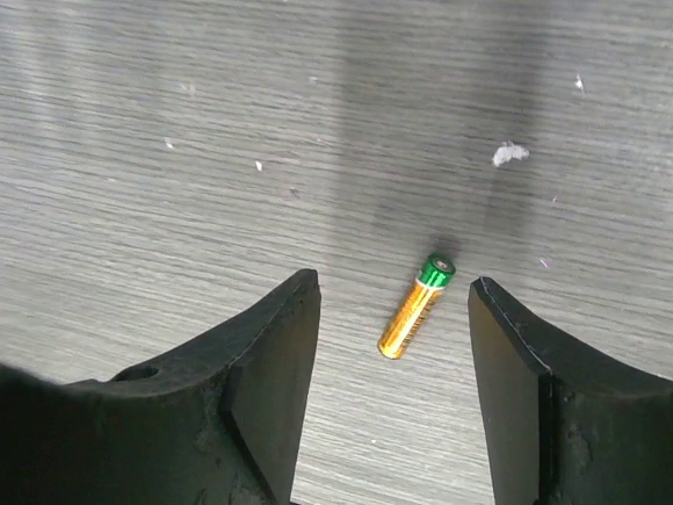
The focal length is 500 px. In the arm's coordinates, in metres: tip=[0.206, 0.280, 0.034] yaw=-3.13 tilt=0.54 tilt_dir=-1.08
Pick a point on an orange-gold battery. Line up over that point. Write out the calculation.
Orange-gold battery: at (435, 274)
Going straight down, the gripper lands at: (412, 253)
Gap right in the image ≈ 0.010 m
Gap up in the image ≈ -0.005 m
Image right, in the arm's axes = (cos(yaw), sin(yaw)) = (cos(-3.13), sin(-3.13)) = (-1.000, -0.012)
Image up, in the arm's axes = (-sin(yaw), cos(yaw)) = (0.012, -1.000)
Move = gap right × image right + gap up × image up = 0.010 × (-1.000, -0.012) + (-0.005) × (0.012, -1.000) = (-0.010, 0.005) m
Target = tip + move = (0.206, 0.280) + (-0.010, 0.005) = (0.196, 0.285) m
Length of the move = √((-0.010)² + 0.005²) = 0.011 m
Lined up already (within 0.02 m)? 0.011 < 0.02, so yes
